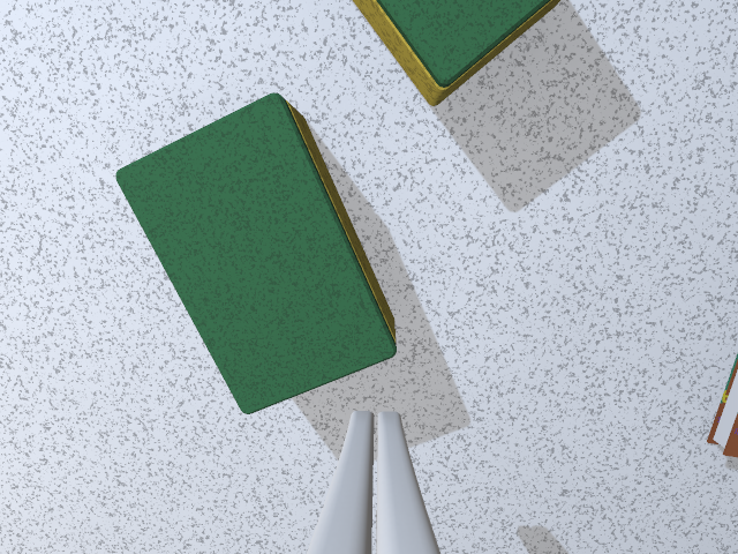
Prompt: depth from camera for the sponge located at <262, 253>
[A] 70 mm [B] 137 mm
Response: [B]

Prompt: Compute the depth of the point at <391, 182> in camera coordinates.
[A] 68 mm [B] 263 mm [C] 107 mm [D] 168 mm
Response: [D]

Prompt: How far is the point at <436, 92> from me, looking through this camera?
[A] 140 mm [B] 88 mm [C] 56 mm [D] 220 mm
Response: [A]

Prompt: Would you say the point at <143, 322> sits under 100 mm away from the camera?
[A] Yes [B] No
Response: [B]

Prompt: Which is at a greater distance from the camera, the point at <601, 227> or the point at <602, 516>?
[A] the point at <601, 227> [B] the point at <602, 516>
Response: [B]

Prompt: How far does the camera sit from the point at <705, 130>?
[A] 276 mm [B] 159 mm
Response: [B]

